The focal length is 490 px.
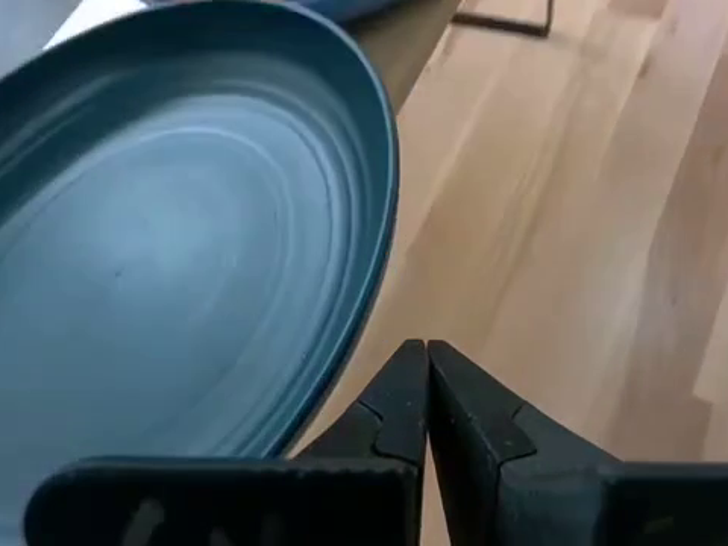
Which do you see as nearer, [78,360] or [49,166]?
[78,360]

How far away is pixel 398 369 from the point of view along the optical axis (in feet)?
0.284

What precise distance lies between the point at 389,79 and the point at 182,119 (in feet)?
0.255

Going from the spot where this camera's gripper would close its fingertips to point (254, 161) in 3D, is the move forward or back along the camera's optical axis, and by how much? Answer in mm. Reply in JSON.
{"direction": "forward", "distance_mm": 53}

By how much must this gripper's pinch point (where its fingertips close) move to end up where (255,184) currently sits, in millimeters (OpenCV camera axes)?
(-49, -48, 49)

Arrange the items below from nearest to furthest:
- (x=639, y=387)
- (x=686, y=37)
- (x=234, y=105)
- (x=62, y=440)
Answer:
(x=62, y=440) → (x=234, y=105) → (x=639, y=387) → (x=686, y=37)

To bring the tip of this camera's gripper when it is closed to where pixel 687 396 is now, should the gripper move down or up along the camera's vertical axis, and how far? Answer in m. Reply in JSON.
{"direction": "down", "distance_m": 0.045}

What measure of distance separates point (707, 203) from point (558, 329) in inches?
4.66

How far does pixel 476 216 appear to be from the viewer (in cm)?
32.2

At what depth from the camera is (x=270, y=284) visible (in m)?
0.141

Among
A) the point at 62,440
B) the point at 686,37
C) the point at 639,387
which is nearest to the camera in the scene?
the point at 62,440

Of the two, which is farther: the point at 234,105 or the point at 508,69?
the point at 508,69

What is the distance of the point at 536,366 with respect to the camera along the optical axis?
0.907ft

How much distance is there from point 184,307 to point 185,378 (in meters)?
0.022

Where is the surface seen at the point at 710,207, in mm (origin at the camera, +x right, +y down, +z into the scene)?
(207, -39, 282)

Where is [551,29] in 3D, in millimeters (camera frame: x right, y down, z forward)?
(141, -183, 363)

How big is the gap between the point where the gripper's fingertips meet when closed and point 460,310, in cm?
19.8

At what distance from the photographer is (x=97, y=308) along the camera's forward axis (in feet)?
0.515

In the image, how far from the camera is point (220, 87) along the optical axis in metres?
0.176

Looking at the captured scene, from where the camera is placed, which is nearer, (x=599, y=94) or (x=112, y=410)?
(x=112, y=410)

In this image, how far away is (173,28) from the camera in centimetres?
17.8

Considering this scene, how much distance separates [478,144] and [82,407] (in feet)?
0.941

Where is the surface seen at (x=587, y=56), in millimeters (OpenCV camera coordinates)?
(161, -155, 344)

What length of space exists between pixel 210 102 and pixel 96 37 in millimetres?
48

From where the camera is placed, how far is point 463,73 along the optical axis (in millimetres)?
368

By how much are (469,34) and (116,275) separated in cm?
33.2

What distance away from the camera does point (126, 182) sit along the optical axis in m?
0.176
